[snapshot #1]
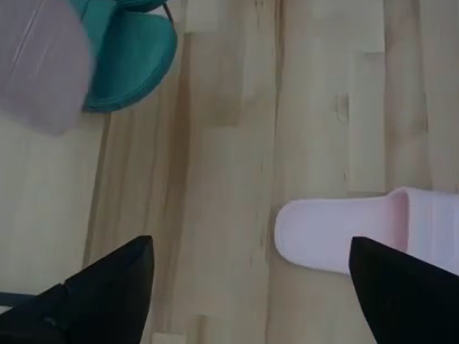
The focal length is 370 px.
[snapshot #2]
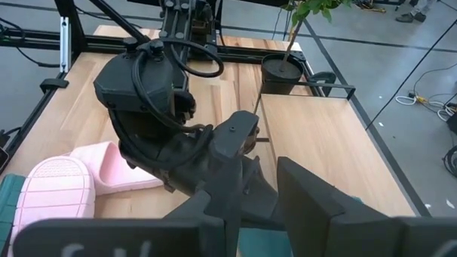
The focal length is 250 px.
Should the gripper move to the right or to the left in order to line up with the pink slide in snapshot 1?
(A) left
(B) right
B
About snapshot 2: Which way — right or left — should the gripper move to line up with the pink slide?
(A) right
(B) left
B
